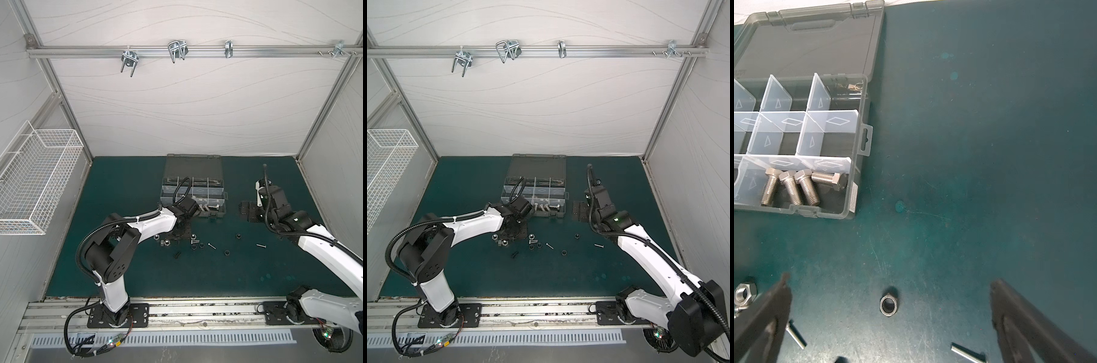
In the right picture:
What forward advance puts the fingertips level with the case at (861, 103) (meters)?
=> 0.241
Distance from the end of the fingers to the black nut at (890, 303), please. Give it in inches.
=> 7.2
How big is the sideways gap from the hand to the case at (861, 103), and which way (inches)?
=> 1.4 left
